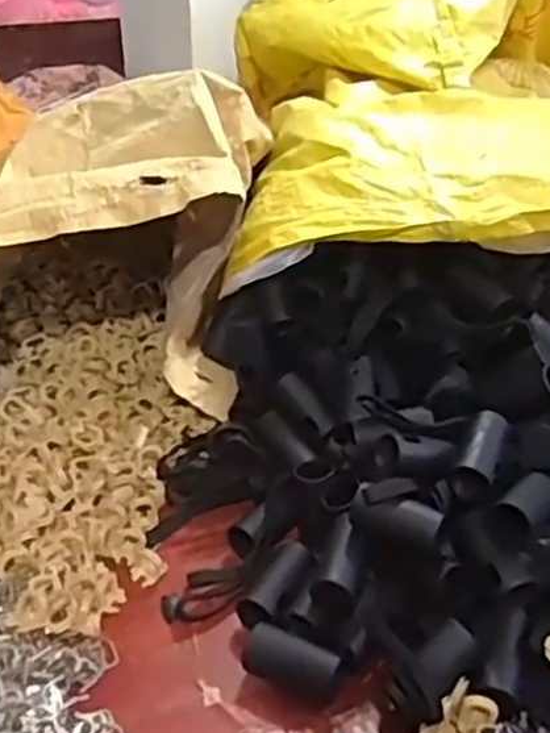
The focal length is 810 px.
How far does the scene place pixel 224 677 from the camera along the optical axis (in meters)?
0.558

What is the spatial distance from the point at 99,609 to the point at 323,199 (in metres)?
0.360

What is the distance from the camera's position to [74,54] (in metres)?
1.561

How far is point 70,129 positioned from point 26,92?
624 mm

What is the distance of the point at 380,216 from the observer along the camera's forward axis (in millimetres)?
648

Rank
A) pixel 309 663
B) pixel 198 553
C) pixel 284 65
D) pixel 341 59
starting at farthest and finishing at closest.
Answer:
1. pixel 284 65
2. pixel 341 59
3. pixel 198 553
4. pixel 309 663

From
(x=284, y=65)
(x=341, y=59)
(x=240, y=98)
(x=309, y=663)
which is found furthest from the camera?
(x=284, y=65)

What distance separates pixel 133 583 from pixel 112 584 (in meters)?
0.017

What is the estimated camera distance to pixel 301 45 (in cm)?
88.4

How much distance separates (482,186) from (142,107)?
0.970 feet

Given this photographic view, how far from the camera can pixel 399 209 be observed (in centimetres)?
65.1

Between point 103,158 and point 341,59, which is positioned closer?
point 103,158

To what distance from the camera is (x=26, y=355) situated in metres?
0.768

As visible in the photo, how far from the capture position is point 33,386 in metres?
0.738

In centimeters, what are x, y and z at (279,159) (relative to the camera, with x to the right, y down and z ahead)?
(0.4, -19.4, 74.9)

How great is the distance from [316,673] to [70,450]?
272mm

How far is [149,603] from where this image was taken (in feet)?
1.988

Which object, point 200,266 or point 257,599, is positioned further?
point 200,266

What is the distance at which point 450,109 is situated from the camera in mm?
759

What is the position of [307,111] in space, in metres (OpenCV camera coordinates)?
(0.030, -0.239, 0.741)

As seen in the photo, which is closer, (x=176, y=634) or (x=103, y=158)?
(x=176, y=634)

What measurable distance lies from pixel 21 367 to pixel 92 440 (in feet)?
0.424

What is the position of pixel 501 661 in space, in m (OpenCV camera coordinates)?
(0.144, 0.184, 0.529)
